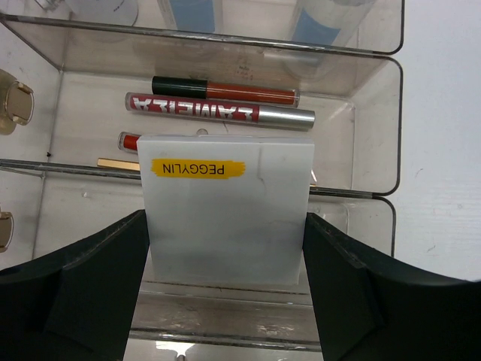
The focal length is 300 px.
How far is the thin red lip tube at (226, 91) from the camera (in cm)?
21.0
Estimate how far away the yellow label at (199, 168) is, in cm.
12.4
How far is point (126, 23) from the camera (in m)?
0.214
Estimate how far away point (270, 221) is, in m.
0.130
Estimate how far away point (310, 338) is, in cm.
15.2
